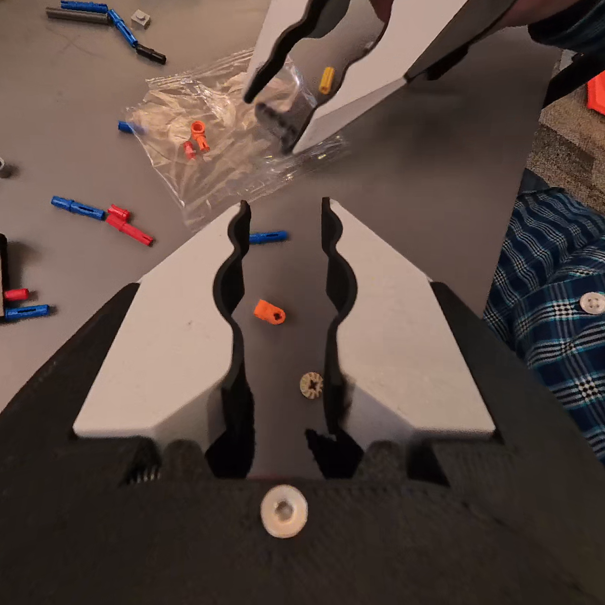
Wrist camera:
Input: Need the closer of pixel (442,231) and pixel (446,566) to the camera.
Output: pixel (446,566)
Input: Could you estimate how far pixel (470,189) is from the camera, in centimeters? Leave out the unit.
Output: 25.3
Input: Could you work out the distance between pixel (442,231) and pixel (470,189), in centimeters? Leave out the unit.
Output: 4.0
